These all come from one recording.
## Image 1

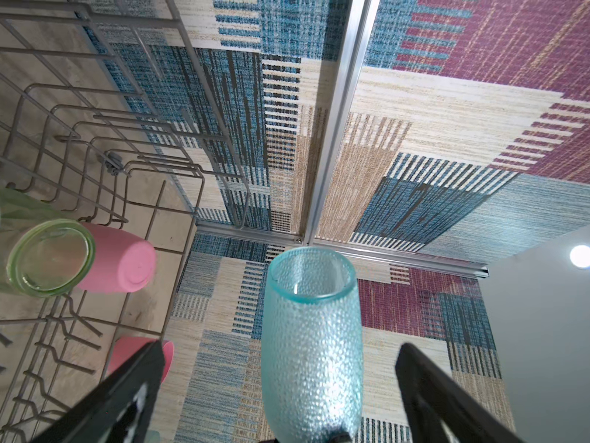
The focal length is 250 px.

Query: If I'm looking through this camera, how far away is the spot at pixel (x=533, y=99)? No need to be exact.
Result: Somewhere near 36 centimeters.
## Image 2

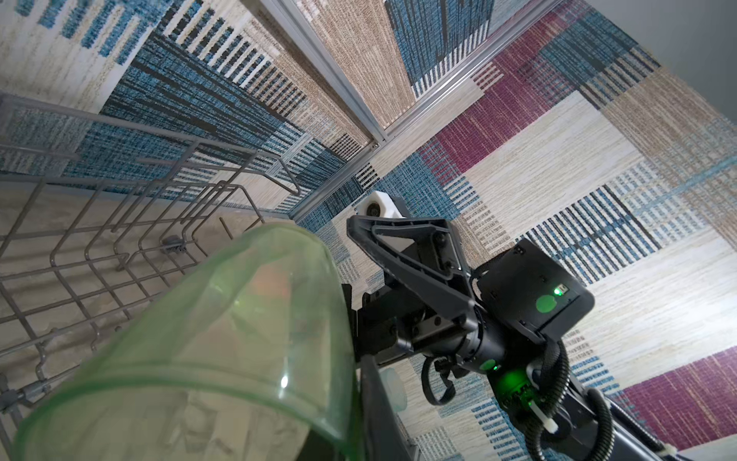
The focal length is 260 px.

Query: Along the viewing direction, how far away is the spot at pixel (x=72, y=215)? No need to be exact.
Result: Maybe 35 centimeters.
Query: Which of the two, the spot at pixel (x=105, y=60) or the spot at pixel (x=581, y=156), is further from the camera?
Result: The spot at pixel (x=581, y=156), it's more distant.
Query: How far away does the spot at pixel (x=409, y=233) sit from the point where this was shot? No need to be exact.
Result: I'd estimate 18 centimeters.
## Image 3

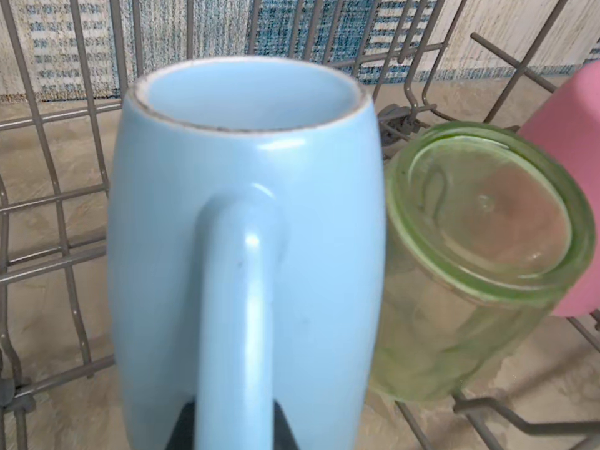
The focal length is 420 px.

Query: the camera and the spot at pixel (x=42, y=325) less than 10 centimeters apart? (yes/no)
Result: No.
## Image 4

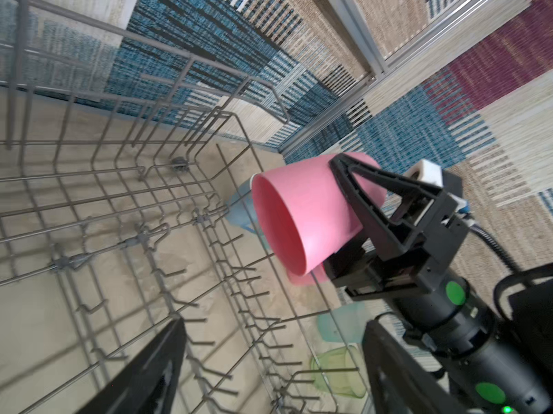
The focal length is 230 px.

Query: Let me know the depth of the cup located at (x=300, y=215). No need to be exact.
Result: That's 16 centimeters.
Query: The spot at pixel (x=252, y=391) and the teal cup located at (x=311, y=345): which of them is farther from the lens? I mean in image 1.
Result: The spot at pixel (x=252, y=391) is the farther one.
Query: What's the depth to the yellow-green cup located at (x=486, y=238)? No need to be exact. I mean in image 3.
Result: About 14 centimeters.
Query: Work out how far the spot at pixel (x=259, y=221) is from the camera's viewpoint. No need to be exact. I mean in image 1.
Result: I'd estimate 81 centimeters.
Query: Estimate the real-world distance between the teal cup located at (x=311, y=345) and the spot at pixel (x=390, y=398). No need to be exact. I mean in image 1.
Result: roughly 68 centimeters
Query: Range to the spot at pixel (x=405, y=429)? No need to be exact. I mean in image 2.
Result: It's 73 centimeters away.
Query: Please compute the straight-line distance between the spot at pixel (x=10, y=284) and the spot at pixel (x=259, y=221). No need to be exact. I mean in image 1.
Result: That's roughly 64 centimeters.
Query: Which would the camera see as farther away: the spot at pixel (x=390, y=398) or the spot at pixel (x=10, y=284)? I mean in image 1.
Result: the spot at pixel (x=390, y=398)
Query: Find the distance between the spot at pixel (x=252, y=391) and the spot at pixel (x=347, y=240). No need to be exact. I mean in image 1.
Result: approx 48 centimeters
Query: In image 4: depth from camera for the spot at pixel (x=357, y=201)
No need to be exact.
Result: It's 17 centimeters away.
